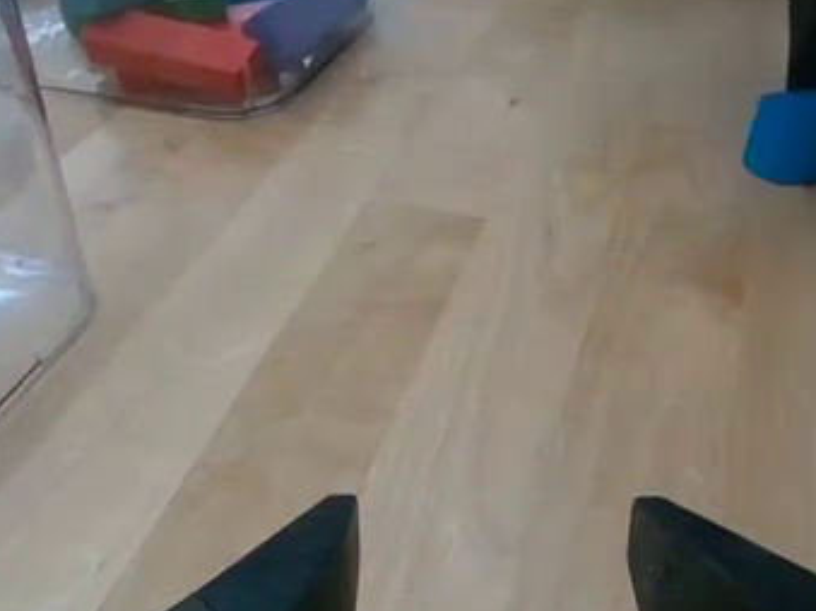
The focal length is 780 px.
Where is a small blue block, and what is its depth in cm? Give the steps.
Pixel: (802, 126)
Endpoints: (803, 92), (803, 184)
Size in pixels = 184 - 92 = 92 px
Real size: about 3.3 cm
Distance from the camera = focal length * real size / size in pixels = 780 * 3.3 / 92 = 28.0 cm
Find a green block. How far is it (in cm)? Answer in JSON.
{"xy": [198, 6], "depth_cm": 36.6}
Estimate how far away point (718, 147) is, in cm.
31.8
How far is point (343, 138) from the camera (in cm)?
33.5
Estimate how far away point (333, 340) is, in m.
0.25
